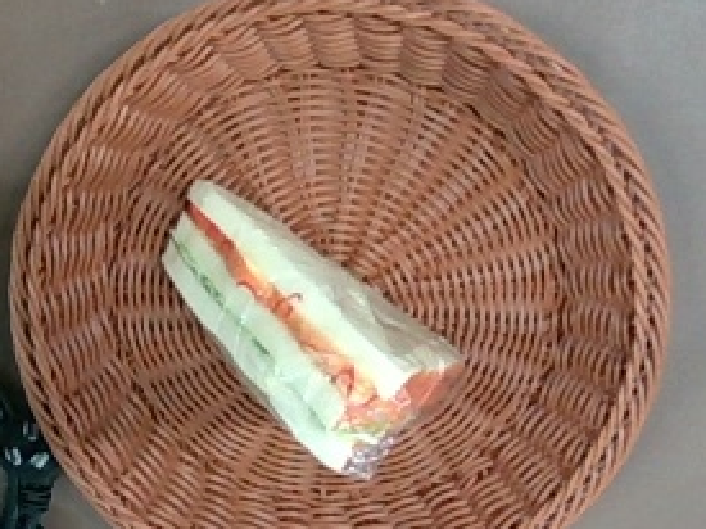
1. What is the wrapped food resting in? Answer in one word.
Basket
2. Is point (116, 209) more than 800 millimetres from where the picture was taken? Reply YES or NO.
NO
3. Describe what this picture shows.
A sandwich in clear wrapping lies in a round brown woven basket on a grey surface, seen from above.
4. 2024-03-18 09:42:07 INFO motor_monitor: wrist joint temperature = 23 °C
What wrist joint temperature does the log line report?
23 °C
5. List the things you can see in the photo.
A wrapped sandwich, a round woven basket, a grey surface and part of a black object at the lower left edge.
